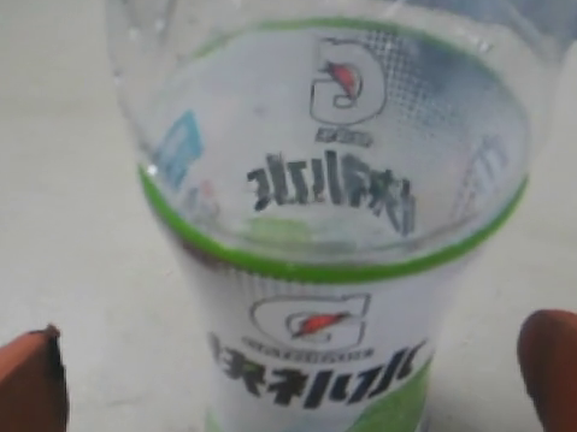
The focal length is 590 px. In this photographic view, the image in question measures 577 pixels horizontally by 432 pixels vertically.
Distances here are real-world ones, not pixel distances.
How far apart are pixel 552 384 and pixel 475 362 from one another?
0.436ft

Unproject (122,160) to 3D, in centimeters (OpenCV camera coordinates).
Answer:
(-8.3, -2.8, 29.9)

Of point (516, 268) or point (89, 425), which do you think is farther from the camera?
point (516, 268)

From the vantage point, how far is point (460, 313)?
237mm

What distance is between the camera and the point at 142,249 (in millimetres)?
260

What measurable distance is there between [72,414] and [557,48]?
0.355m

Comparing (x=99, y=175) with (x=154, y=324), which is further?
(x=99, y=175)

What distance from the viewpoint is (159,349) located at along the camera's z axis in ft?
0.746

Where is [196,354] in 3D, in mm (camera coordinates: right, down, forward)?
(-34, 52, 225)

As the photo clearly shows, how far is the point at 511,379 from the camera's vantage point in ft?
0.351

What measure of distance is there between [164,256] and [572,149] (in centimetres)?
20.8

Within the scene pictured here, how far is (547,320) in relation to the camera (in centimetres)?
10.3

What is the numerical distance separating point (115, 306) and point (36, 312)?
0.031 meters

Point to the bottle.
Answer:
[316,301]

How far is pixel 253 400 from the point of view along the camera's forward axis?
0.123 meters

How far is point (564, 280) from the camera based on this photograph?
9.69 inches

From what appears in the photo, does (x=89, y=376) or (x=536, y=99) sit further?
(x=536, y=99)

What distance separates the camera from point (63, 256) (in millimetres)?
258
